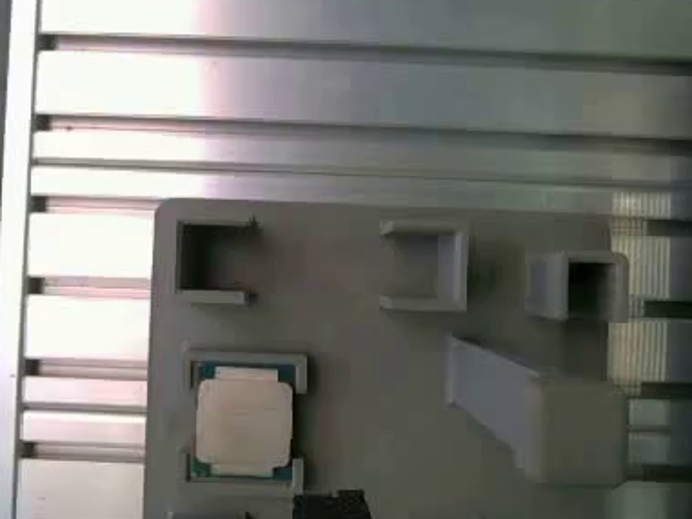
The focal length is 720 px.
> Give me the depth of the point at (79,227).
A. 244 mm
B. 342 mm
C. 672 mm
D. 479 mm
B
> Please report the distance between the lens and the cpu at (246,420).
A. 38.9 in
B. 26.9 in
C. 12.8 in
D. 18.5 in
C
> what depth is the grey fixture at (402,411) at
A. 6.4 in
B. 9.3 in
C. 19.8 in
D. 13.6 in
D
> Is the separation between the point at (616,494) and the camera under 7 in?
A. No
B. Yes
A
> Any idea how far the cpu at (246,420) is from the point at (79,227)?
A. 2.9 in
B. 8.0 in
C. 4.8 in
C
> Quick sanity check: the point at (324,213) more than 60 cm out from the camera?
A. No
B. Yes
A
